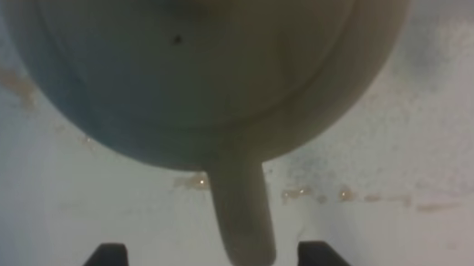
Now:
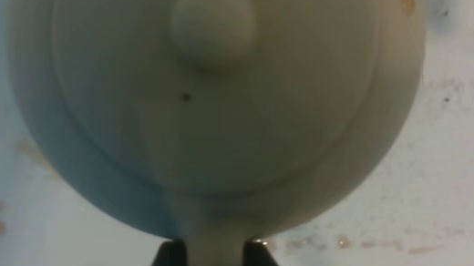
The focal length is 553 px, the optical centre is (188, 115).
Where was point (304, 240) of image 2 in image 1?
[302, 189]
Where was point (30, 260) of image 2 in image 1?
out of view
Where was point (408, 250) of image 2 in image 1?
[416, 207]
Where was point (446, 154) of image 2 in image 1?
[472, 101]
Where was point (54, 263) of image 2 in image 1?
[21, 201]
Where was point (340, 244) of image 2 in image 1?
[341, 196]
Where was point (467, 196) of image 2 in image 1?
out of view
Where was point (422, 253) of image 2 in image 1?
[431, 210]
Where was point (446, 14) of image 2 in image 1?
out of view
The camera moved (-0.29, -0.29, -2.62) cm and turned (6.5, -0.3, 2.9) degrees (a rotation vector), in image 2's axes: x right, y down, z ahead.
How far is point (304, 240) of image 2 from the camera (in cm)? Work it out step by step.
Match in image 1: (302, 189)
Lens distortion: small
Without the rotation = (302, 189) rotated by (-6.5, 0.3, -2.9) degrees = (313, 248)
Shift in x = 313 - 304 = 9 px, too small to triangulate
Depth ≈ 20.4 cm
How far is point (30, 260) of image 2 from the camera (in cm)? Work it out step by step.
Match in image 1: out of view, so can't triangulate
Depth ≈ 21.1 cm
